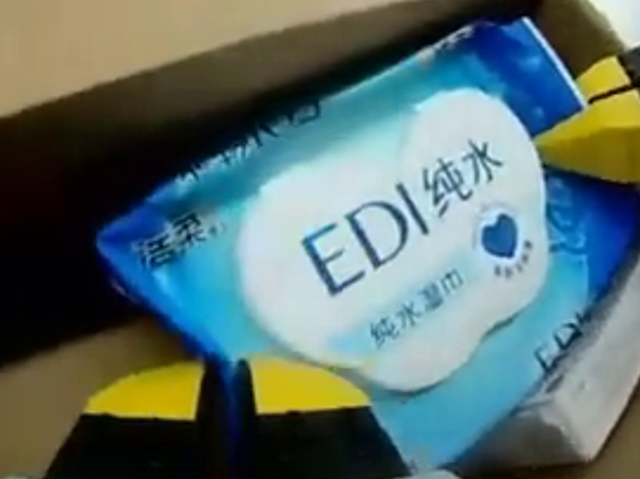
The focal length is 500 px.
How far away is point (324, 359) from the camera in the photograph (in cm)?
12.8

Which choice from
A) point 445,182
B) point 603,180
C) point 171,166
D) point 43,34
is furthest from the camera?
point 603,180

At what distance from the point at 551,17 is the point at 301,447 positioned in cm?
20.5

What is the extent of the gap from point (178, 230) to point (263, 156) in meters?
0.03

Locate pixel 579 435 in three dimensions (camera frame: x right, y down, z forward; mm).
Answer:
(80, 62, 129)

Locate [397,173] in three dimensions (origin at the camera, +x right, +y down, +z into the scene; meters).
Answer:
(0.023, -0.019, 0.145)

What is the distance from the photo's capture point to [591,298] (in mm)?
159

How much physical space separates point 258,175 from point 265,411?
0.07 m

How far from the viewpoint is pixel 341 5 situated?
11.9cm

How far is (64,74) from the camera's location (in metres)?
0.09

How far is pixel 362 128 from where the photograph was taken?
145 millimetres

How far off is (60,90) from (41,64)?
15 mm

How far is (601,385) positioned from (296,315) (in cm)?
10.3

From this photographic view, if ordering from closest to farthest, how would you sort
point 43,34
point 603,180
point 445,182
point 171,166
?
point 43,34, point 171,166, point 445,182, point 603,180

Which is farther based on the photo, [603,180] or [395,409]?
[603,180]

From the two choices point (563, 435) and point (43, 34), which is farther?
point (563, 435)

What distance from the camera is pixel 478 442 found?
0.465 ft

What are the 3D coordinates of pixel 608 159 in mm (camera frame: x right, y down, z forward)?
(103, -22, 154)

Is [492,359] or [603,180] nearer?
[492,359]

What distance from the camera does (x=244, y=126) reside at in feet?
0.43

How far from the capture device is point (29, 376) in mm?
133

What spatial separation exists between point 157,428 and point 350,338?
6.3 centimetres

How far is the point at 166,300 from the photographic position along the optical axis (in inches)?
4.88
